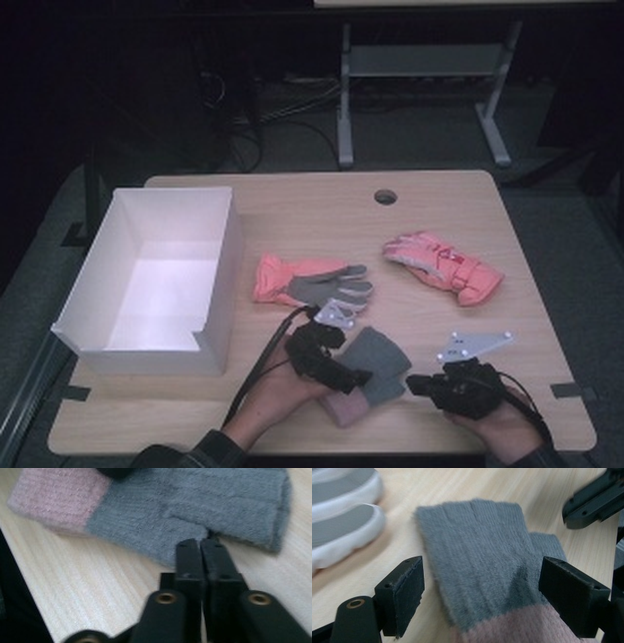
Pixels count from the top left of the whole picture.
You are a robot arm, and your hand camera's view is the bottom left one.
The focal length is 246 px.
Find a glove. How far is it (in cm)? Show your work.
Position in the image: (206, 477)
Opposite edges: (9, 500), (290, 490)
Apparent span = √((290 - 9)² + (500 - 490)²) = 281 px
True span ≈ 17.0 cm
Distance = focal length × true span / apparent span = 246 × 17.0 / 281 = 14.9 cm
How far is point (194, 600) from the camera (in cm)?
7.5
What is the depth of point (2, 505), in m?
0.194
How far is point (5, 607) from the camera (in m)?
0.228
